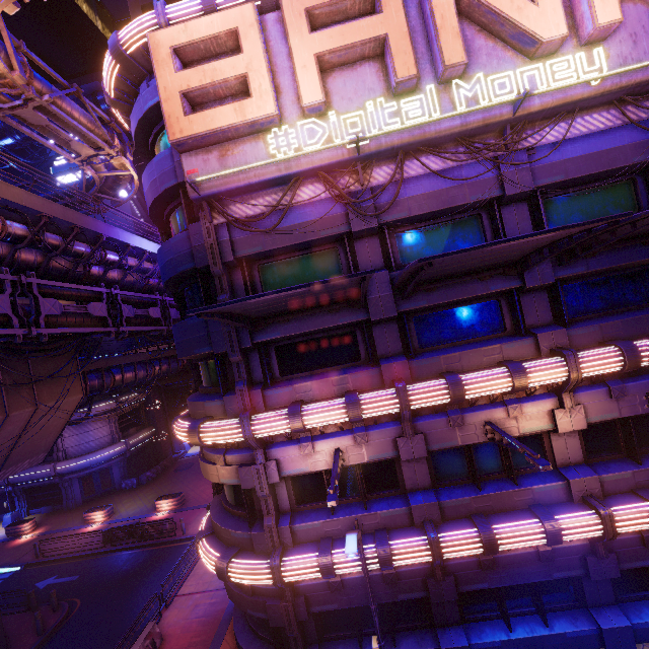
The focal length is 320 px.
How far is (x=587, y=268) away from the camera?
10.3 metres

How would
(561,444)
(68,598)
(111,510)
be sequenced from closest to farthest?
1. (561,444)
2. (68,598)
3. (111,510)

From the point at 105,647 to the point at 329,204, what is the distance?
21277 millimetres

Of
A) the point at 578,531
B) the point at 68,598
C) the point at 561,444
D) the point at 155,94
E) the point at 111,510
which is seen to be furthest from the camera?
the point at 111,510

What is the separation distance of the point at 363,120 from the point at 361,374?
7910mm

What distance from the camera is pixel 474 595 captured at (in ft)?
37.0

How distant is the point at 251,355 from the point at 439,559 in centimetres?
873

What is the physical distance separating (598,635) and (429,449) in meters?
7.76

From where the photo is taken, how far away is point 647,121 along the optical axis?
10109 mm

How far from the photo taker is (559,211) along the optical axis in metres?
11.0

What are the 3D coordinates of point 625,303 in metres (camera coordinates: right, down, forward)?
(10.05, -0.69, 10.84)

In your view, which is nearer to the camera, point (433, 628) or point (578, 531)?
point (578, 531)

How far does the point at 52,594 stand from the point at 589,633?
24.3 metres

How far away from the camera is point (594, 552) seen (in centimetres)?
1011

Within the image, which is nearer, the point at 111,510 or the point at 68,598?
the point at 68,598

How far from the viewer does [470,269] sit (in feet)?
32.5

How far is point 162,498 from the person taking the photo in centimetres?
2656

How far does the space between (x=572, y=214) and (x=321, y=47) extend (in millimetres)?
9581

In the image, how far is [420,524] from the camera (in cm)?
1059

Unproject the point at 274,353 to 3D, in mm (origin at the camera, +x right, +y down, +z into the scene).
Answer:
(-1803, 1038, 11656)

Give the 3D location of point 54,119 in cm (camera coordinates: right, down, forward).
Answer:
(-1293, -983, 1553)

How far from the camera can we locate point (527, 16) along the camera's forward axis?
8.75 m

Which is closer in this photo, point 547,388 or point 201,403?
point 547,388
